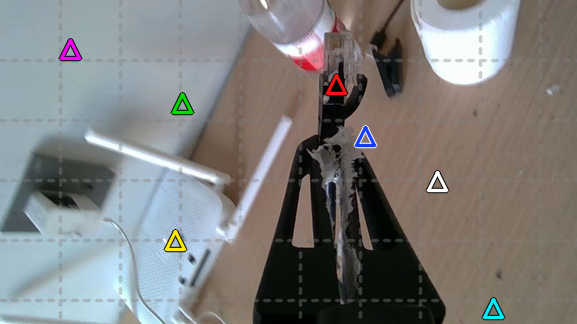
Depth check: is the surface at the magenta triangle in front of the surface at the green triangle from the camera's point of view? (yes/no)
yes

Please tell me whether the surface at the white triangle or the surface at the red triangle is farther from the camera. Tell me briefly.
The more distant is the surface at the white triangle.

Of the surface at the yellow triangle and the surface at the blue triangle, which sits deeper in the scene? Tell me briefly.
The surface at the yellow triangle is further.

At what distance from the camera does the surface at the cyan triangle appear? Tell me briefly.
281 mm from the camera.

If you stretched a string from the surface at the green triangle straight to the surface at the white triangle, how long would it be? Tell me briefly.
Straight line: 341 mm.

